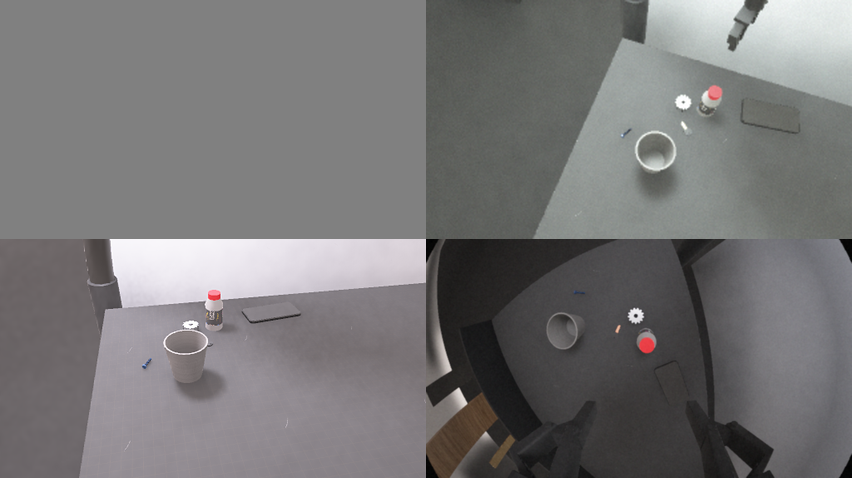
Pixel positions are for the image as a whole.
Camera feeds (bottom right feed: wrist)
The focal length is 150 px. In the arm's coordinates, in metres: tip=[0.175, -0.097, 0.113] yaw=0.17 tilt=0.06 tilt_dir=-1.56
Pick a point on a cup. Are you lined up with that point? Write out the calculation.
Cup: at (564, 329)
Where the gripper would land: (641, 341)
Gap right in the picture: about -0.211 m
Gap up in the picture: about 0.019 m
Picture right, in the arm's axes = (cos(yaw), sin(yaw)) = (cos(0.17), sin(0.17)) = (0.986, 0.169)
Picture up, in the arm's axes = (-sin(yaw), cos(yaw)) = (-0.169, 0.986)
Move = gap right * picture right + gap up * picture up = -0.211 * (0.986, 0.169) + 0.019 * (-0.169, 0.986) = (-0.211, -0.017) m
Target = tip + move = (0.175, -0.097) + (-0.211, -0.017) = (-0.036, -0.114) m
Distance to move = sqrt((-0.211)^2 + (-0.017)^2) = 0.212 m
Lined up (within 0.02 m)? 0.212 >= 0.02, so no
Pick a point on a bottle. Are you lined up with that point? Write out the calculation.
Bottle: at (646, 341)
Where the gripper would land: (641, 341)
Gap right in the picture: about 0.009 m
Gap up in the picture: about 0.000 m
Picture right, in the arm's axes = (cos(yaw), sin(yaw)) = (cos(0.17), sin(0.17)) = (0.986, 0.169)
Picture up, in the arm's axes = (-sin(yaw), cos(yaw)) = (-0.169, 0.986)
Move = gap right * picture right + gap up * picture up = 0.009 * (0.986, 0.169) + 0.000 * (-0.169, 0.986) = (0.009, 0.002) m
Target = tip + move = (0.175, -0.097) + (0.009, 0.002) = (0.184, -0.095) m
Distance to move = sqrt(0.009^2 + 0.002^2) = 0.009 m
Lined up (within 0.02 m)? 0.009 < 0.02, so yes
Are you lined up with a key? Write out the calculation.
Key: at (615, 333)
Where the gripper would land: (641, 341)
Gap right in the picture: about -0.068 m
Gap up in the picture: about 0.000 m
Picture right, in the arm's axes = (cos(yaw), sin(yaw)) = (cos(0.17), sin(0.17)) = (0.986, 0.169)
Picture up, in the arm's axes = (-sin(yaw), cos(yaw)) = (-0.169, 0.986)
Move = gap right * picture right + gap up * picture up = -0.068 * (0.986, 0.169) + 0.000 * (-0.169, 0.986) = (-0.067, -0.011) m
Target = tip + move = (0.175, -0.097) + (-0.067, -0.011) = (0.108, -0.108) m
Distance to move = sqrt((-0.067)^2 + (-0.011)^2) = 0.068 m
Lined up (within 0.02 m)? 0.068 >= 0.02, so no
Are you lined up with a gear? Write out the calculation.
Gear: at (633, 317)
Where the gripper would land: (641, 341)
Gap right in the picture: about -0.021 m
Gap up in the picture: about 0.042 m
Picture right, in the arm's axes = (cos(yaw), sin(yaw)) = (cos(0.17), sin(0.17)) = (0.986, 0.169)
Picture up, in the arm's axes = (-sin(yaw), cos(yaw)) = (-0.169, 0.986)
Move = gap right * picture right + gap up * picture up = -0.021 * (0.986, 0.169) + 0.042 * (-0.169, 0.986) = (-0.028, 0.038) m
Target = tip + move = (0.175, -0.097) + (-0.028, 0.038) = (0.147, -0.059) m
Distance to move = sqrt((-0.028)^2 + 0.038^2) = 0.047 m
Lined up (within 0.02 m)? 0.047 >= 0.02, so no
